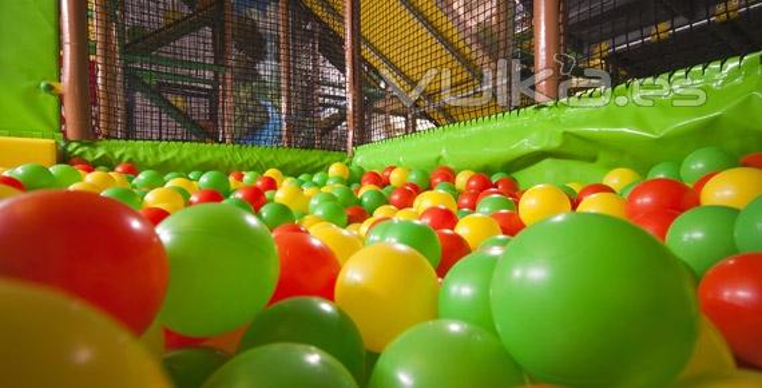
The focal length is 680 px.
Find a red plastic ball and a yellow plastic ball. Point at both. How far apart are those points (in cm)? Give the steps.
Red plastic ball: at (305, 268), depth ≈ 50.7 cm
Yellow plastic ball: at (387, 292), depth ≈ 46.7 cm
Difference across the image ≈ 6.1 cm
Depth difference = 50.7 - 46.7 = 4.0 cm
Total distance = √(difference across the image² + depth difference²) = √(6.1² + 4.0²) = 7.3 cm
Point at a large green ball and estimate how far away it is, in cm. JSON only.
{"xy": [215, 269], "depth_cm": 41.3}
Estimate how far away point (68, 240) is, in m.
0.33
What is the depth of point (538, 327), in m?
0.34
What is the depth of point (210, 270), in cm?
41.2
